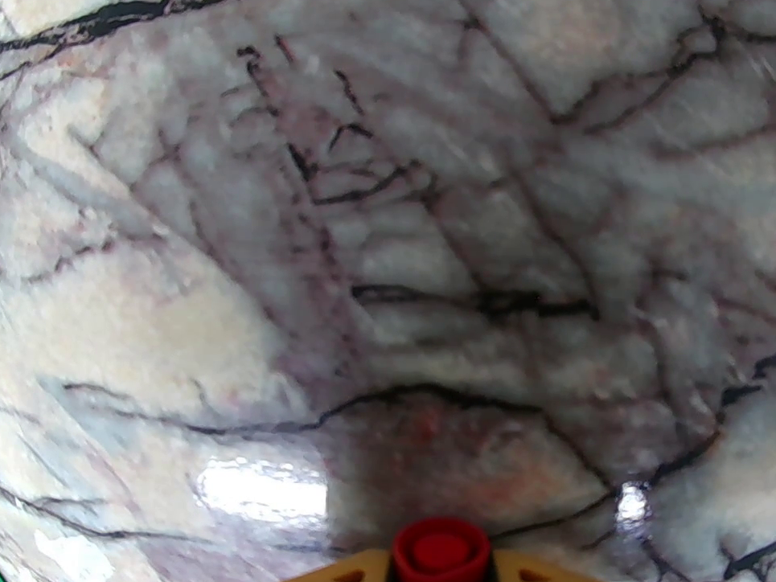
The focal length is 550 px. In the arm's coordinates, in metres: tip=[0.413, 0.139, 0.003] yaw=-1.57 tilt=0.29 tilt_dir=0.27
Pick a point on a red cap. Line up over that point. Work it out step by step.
Red cap: pixel (441, 548)
Spot straight below the gripper: (458, 532)
Gap right in the picture ~ -0.002 m
Gap up in the picture ~ 0.001 m
Picture right, in the arm's axes = (cos(yaw), sin(yaw)) = (cos(-1.57), sin(-1.57)) = (0.001, -1.000)
Picture up, in the arm's axes = (-sin(yaw), cos(yaw)) = (1.000, 0.001)
Move = gap right * picture right + gap up * picture up = -0.002 * (0.001, -1.000) + 0.001 * (1.000, 0.001) = (0.001, 0.002) m
New position = tip + move = (0.413, 0.139) + (0.001, 0.002) = (0.414, 0.141) m
Length of the move = sqrt(0.001**2 + 0.002**2) = 0.002 m
Lined up before moving (within 0.02 m)? 0.002 < 0.02, so yes
